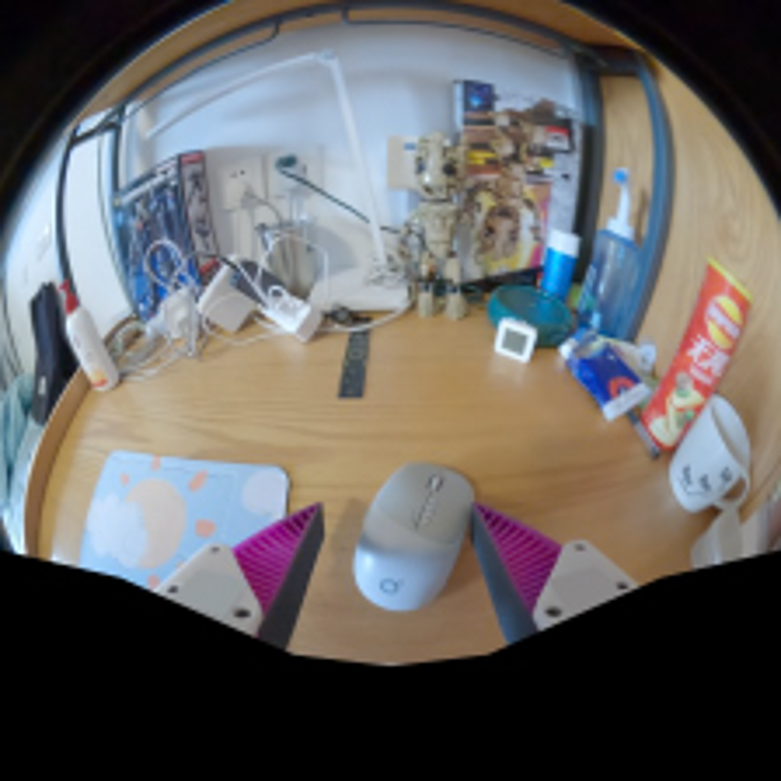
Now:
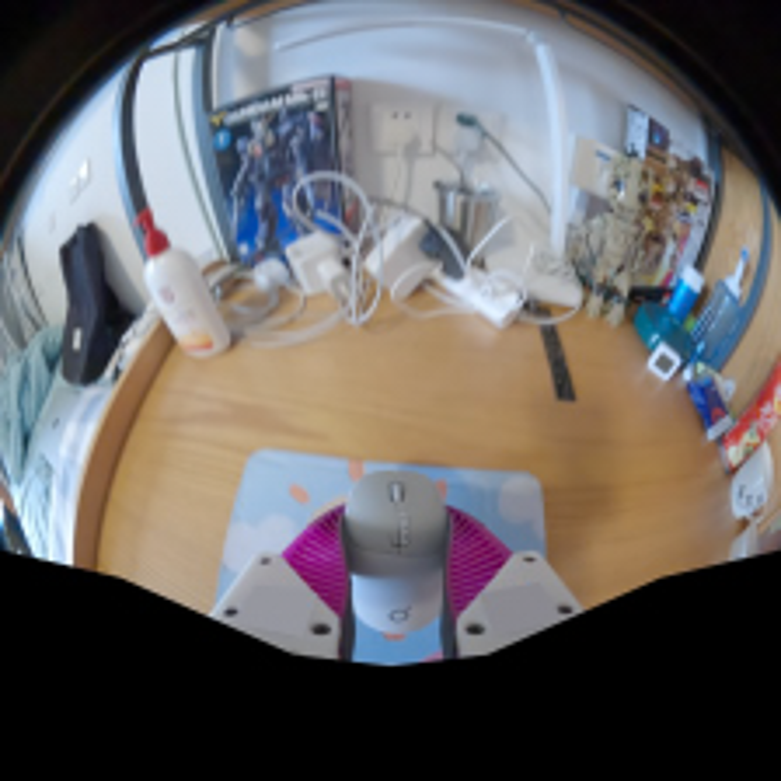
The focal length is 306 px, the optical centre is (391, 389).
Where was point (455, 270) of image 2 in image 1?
[256, 298]
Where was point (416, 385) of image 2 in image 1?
[214, 398]
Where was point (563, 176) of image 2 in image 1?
[372, 182]
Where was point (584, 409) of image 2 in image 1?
[371, 404]
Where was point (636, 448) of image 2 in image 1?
[446, 439]
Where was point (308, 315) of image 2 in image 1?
[168, 355]
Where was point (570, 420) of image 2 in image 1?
[348, 415]
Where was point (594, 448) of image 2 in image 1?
[373, 442]
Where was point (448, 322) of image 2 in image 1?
[262, 345]
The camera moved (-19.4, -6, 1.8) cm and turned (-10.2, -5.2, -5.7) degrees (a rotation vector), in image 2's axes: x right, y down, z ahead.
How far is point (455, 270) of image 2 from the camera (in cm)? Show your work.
Same point in image 1: (256, 298)
Lens distortion: too large to triangulate
Estimated depth ≈ 32.0 cm
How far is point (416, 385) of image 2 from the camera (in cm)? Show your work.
Same point in image 1: (214, 398)
Lens distortion: too large to triangulate
Estimated depth ≈ 29.9 cm
